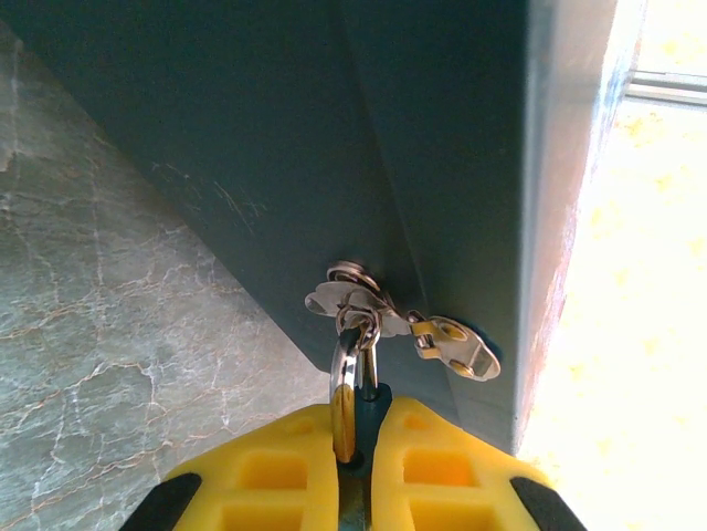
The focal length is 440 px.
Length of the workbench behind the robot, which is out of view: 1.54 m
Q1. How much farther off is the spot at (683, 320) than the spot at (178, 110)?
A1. Roughly 47.6 cm.

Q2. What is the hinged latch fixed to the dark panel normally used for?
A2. Keeping something closed or locked

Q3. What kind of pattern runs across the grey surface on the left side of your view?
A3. Pale, marble-like veins

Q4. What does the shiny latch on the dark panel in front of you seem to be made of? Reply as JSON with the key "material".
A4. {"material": "metal"}

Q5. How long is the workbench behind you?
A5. 1.54 m

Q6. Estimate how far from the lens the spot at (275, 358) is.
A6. Roughly 17.7 cm.

